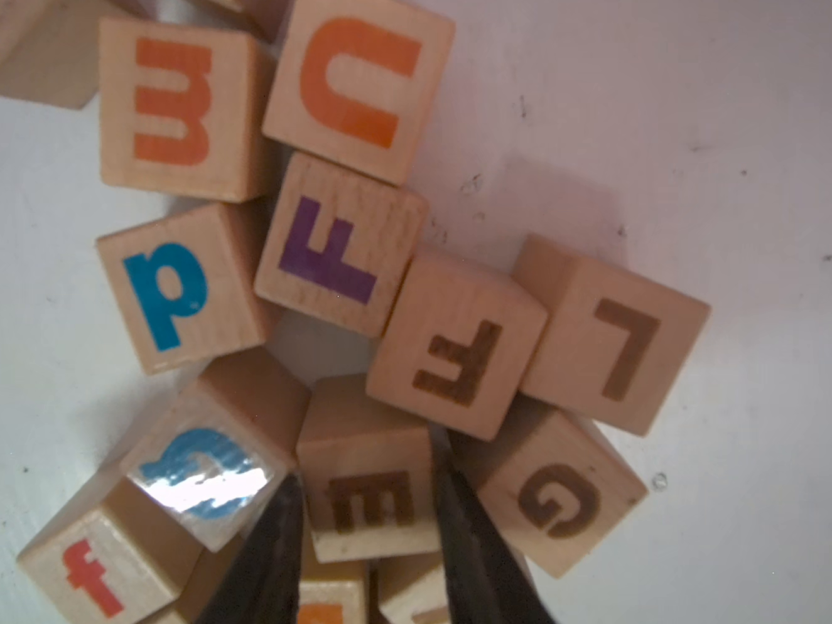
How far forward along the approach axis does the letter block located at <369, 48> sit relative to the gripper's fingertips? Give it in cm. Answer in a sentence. In the gripper's forward direction, the gap from the tips to the letter block located at <369, 48> measures 2.5 centimeters.
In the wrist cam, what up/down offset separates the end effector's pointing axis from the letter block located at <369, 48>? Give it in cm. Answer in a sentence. To bring the jaws onto the letter block located at <369, 48> vertically in the wrist view, the gripper should travel 8.5 centimeters up.
